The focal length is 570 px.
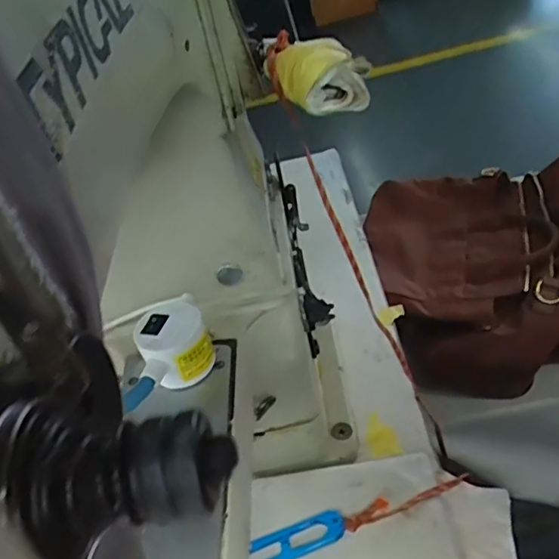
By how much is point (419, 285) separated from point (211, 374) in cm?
48.2

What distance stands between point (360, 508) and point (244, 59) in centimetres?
28.2

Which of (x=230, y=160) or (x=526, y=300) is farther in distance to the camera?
(x=526, y=300)

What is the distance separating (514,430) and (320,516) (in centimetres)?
39.8

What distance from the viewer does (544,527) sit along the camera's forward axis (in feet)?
2.856

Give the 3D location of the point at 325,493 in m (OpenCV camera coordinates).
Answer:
(0.031, 0.143, 0.379)

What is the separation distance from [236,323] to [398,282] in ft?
1.419

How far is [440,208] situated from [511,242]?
0.123m

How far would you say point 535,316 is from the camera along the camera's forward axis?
0.618 metres

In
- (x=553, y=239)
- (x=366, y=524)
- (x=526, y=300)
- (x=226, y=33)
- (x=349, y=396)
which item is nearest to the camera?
(x=226, y=33)

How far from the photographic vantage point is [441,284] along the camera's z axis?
75.2cm

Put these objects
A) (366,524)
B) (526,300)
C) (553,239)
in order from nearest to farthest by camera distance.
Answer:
(366,524)
(526,300)
(553,239)

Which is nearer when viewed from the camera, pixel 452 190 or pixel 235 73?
pixel 235 73

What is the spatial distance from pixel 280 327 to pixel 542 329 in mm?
397

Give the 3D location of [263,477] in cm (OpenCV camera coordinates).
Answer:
(-1.2, 14.2, 40.9)

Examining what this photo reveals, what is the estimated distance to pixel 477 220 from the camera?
2.593 ft

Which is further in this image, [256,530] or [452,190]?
[452,190]

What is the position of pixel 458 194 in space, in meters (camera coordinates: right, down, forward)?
(0.263, -0.125, 0.835)

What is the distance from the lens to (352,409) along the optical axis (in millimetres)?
455

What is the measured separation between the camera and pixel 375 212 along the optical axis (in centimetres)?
85.2

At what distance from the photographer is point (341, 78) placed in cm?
26.8

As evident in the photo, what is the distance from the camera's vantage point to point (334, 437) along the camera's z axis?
0.435m

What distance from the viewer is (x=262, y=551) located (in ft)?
1.187
